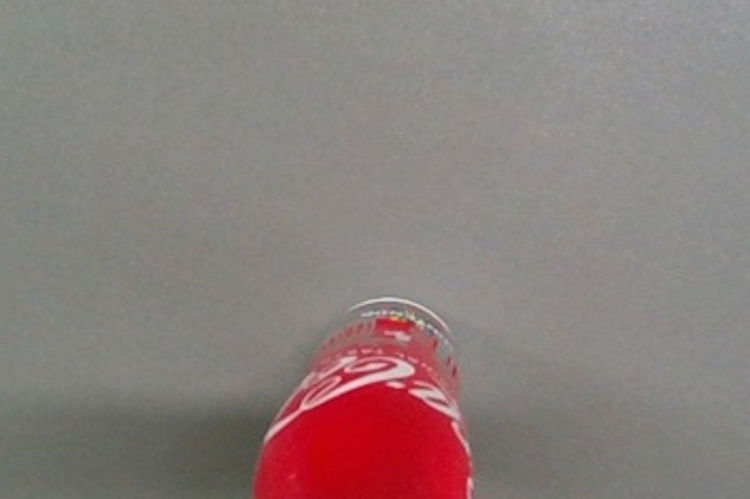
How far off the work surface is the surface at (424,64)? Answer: 0.000 m.
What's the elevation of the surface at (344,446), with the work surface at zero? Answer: 0.133 m.
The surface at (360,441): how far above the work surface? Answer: 0.131 m.
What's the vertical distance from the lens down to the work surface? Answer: 0.289 m.
